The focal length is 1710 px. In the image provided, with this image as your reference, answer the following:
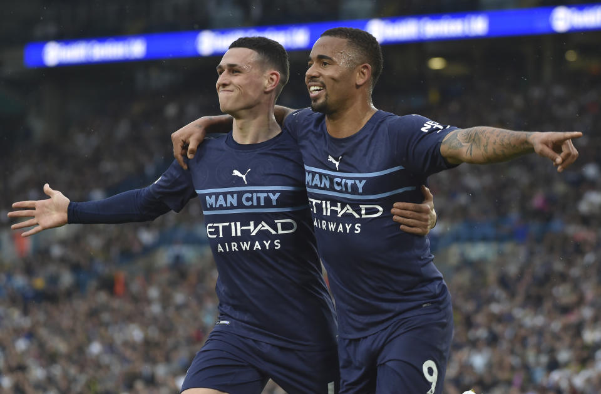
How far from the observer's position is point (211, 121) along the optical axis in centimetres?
1050

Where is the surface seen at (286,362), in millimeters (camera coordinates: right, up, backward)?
(-77, -907, -9352)

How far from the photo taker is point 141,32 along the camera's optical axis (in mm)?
51781

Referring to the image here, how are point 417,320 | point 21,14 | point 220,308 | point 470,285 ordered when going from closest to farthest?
point 417,320 → point 220,308 → point 470,285 → point 21,14

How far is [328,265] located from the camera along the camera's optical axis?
8758mm

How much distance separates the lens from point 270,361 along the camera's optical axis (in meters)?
9.37

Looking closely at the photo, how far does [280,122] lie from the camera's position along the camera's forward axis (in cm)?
1022

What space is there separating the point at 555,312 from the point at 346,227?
21.1 m

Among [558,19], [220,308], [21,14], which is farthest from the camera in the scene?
[21,14]

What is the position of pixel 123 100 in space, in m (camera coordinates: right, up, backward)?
(-6.14, 3.35, -59.41)

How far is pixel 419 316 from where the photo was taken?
27.3 feet

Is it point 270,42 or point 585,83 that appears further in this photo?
point 585,83

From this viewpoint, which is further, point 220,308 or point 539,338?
point 539,338

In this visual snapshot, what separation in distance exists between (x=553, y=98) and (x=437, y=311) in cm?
3431

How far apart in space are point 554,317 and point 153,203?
19465 mm

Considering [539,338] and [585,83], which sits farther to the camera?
[585,83]

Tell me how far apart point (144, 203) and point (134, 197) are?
11 centimetres

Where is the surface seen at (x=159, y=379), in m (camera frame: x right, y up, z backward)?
(-2.62, -3.41, -31.94)

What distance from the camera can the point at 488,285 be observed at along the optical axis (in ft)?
106

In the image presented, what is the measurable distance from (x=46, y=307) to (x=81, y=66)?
19140 mm

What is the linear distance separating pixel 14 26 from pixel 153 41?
36.7ft

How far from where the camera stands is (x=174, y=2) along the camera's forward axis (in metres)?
53.9

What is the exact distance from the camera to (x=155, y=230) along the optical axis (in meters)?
46.3
